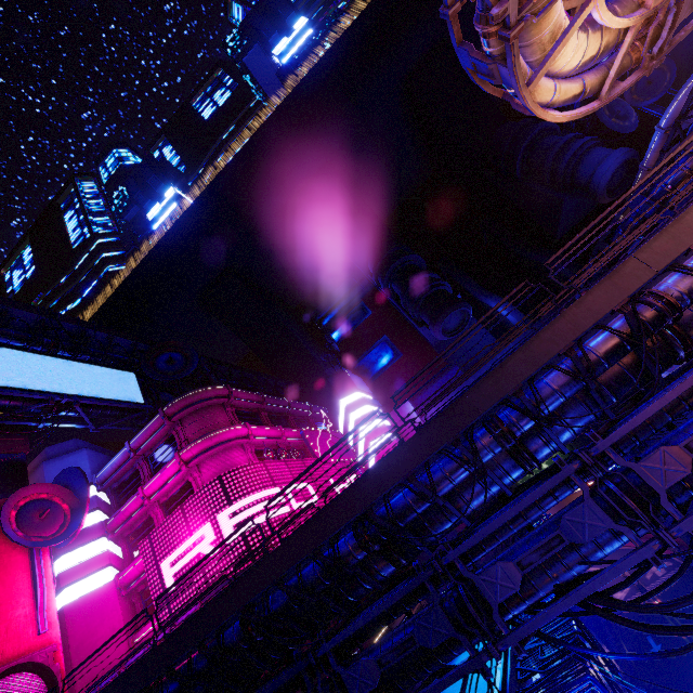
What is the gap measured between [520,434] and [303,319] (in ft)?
232

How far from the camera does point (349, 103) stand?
53.7m

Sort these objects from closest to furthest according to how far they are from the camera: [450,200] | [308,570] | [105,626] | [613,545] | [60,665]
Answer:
[613,545] < [308,570] < [60,665] < [105,626] < [450,200]

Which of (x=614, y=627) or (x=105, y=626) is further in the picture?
(x=614, y=627)

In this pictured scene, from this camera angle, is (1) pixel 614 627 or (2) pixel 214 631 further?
(1) pixel 614 627

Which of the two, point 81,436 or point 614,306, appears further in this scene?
point 81,436

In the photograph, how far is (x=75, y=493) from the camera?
23594mm

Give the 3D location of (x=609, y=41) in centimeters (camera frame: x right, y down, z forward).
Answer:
(757, -878, 998)

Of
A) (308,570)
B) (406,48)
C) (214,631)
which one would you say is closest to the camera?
(308,570)

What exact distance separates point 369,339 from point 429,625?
5387 centimetres

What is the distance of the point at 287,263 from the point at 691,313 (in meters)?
65.3

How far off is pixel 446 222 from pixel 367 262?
67.8ft

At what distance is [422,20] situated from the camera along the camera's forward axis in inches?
2007

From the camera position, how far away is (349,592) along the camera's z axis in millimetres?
11055

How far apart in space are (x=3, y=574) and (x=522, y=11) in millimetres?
31917

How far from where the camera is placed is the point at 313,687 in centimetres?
1059

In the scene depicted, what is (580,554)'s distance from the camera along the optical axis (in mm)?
8984

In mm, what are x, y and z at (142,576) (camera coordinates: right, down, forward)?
(-16172, 18231, 27453)

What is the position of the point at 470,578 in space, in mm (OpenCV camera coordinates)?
(3388, 6347, 9469)

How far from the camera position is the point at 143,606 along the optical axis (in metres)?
27.7

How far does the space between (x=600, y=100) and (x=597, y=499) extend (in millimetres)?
12160

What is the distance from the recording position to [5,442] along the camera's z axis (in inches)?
936

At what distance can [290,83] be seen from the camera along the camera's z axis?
62344mm
